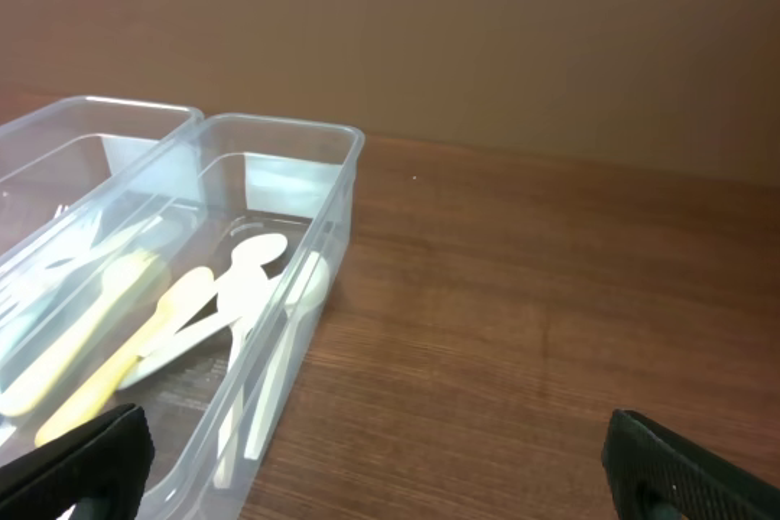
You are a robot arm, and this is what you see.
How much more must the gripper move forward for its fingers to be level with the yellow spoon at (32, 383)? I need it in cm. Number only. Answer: 15.0
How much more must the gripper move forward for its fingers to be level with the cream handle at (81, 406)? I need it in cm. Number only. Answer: 12.5
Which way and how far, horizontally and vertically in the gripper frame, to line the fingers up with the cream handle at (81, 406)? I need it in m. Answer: left: 0.163 and down: 0.108
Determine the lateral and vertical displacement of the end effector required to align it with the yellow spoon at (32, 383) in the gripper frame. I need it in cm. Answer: left: 20.9 and down: 11.4
